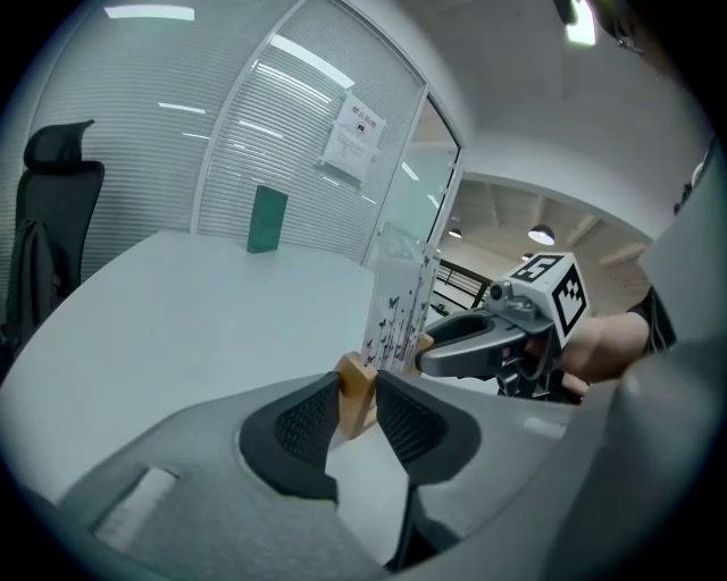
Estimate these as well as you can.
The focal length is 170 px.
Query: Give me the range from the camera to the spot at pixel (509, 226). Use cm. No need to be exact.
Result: 392
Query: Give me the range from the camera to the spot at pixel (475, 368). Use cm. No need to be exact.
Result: 13
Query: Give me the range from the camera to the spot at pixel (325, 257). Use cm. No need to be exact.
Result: 93
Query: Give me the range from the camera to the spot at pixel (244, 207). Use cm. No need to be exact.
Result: 70
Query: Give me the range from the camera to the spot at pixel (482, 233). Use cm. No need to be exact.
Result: 451
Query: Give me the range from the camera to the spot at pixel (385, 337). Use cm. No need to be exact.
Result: 12
